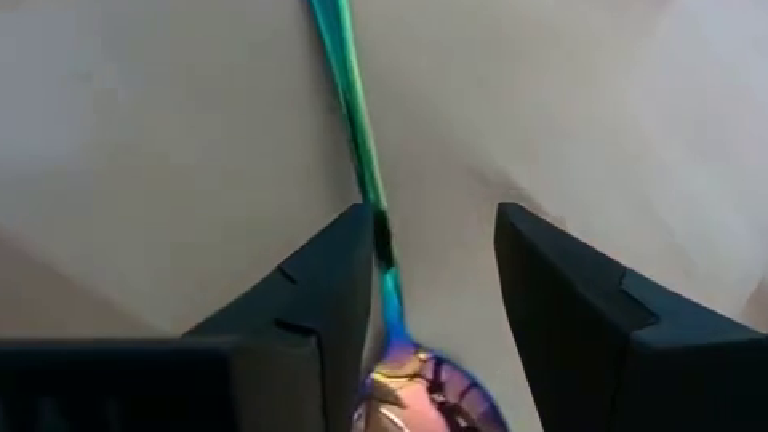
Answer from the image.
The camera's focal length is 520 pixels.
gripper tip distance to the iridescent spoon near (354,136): 0.032 m
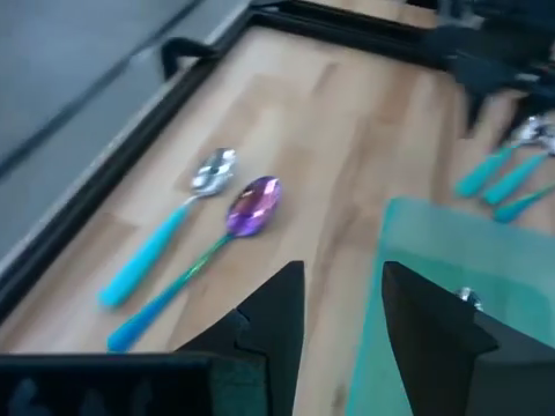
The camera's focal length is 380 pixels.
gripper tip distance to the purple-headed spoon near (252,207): 0.263 m
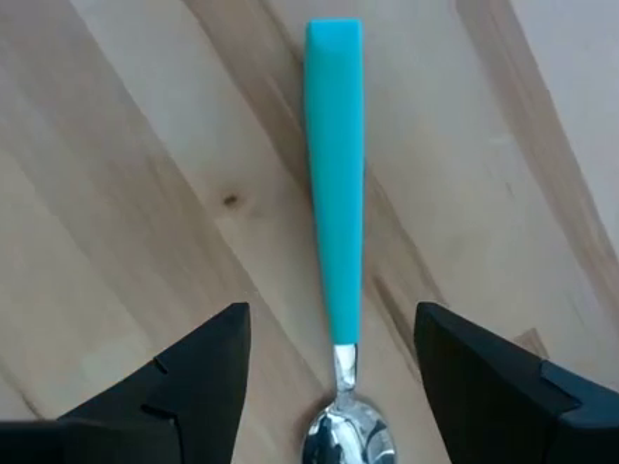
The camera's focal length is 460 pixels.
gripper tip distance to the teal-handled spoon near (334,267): 0.053 m
